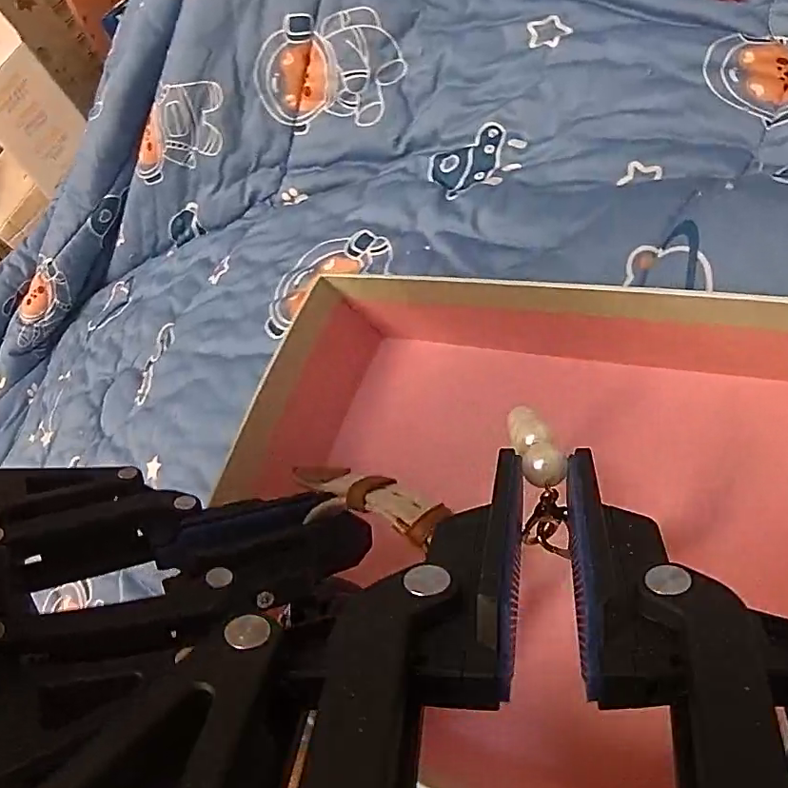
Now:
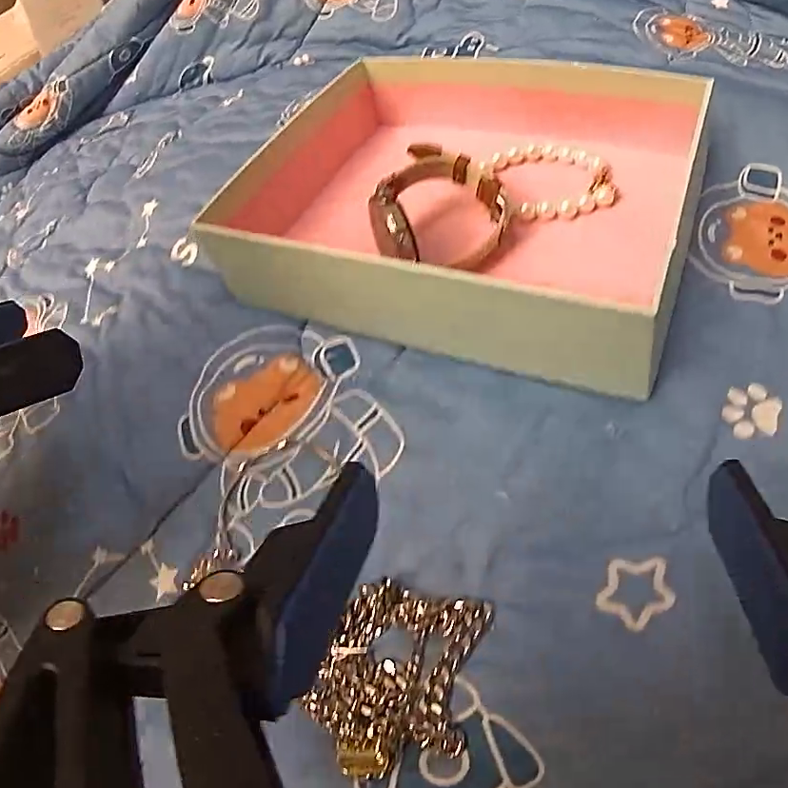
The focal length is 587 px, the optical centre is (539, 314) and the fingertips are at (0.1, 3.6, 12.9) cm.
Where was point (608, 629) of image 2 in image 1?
out of view
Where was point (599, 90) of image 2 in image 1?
[699, 319]
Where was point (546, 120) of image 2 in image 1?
[623, 345]
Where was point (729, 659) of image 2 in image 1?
out of view
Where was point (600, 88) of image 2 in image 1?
[702, 318]
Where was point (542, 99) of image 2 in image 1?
[614, 325]
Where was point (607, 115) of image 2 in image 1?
[714, 345]
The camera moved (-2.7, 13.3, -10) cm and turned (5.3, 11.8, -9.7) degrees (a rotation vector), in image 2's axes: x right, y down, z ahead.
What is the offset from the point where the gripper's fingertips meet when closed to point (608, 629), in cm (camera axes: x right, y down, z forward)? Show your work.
In image 1: out of view, so can't triangulate
Depth ~ 14.6 cm
Right of the camera ~ 1.9 cm
Down from the camera ~ 8.8 cm
From the fingertips = (right, down, depth) - fingertips = (1.9, 8.8, 14.6) - (0.1, 3.6, 12.9) = (1.8, 5.2, 1.7) cm
If I closed now, would that point be between the fingertips? no
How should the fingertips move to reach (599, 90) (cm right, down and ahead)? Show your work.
In image 1: (699, 319)
Lens distortion: small
Without the rotation = (699, 319) rotated by (-5.3, -11.8, 9.7) degrees = (568, 389)
Parallax in y = 389 - 90 = 299 px
Pixels from centre = 389 - 314 = 75 px
Depth = (focal length * move down - pixels from centre * move ahead) / parallax = (587 * 13.3 - 75 * (-10)) / 299 = (7807.1 - (-750)) / 299 = 8557.1 / 299 = 28.6 cm
Right of the camera ~ 3.0 cm
Down from the camera ~ -11.5 cm
From the fingertips = (right, down, depth) - fingertips = (3.0, -11.5, 28.6) - (0.1, 3.6, 12.9) = (2.9, -15.1, 15.7) cm
If I closed now, would that point be between the fingertips? no
